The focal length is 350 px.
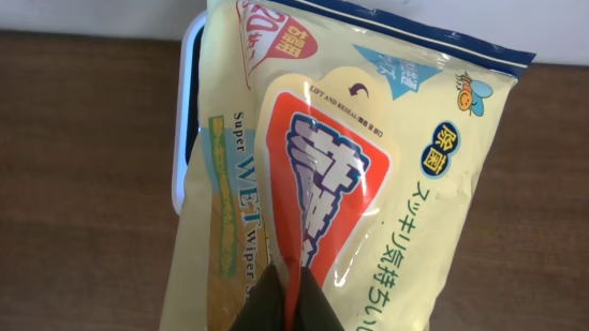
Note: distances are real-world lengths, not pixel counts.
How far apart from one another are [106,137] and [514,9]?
286 millimetres

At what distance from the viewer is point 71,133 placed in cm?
25.2

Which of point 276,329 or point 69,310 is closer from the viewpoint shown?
point 276,329

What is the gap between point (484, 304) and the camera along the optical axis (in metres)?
0.219

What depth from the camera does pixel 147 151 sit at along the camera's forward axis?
0.247 metres

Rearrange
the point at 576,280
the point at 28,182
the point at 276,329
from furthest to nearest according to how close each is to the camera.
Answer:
the point at 28,182 > the point at 576,280 > the point at 276,329

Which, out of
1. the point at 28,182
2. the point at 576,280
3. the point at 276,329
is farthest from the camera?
the point at 28,182

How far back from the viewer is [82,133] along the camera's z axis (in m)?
0.252

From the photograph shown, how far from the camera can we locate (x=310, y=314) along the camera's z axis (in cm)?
6.7

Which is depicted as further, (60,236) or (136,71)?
(136,71)

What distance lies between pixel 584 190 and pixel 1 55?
0.440m

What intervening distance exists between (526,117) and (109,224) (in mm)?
298

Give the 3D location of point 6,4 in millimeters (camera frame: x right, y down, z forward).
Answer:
(-214, -120, 250)

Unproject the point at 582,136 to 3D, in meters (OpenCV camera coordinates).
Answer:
(0.197, -0.020, 0.240)

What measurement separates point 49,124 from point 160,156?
91mm

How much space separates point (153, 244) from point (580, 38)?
31.8cm

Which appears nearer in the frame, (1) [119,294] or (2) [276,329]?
(2) [276,329]

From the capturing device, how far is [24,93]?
26.0 centimetres

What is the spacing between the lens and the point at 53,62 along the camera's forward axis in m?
0.266

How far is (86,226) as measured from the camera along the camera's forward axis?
0.236 m

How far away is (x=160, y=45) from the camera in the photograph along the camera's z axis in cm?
26.6

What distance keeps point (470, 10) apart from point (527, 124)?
90 mm

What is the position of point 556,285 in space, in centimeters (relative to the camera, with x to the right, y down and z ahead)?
(16.3, 7.5, 22.0)
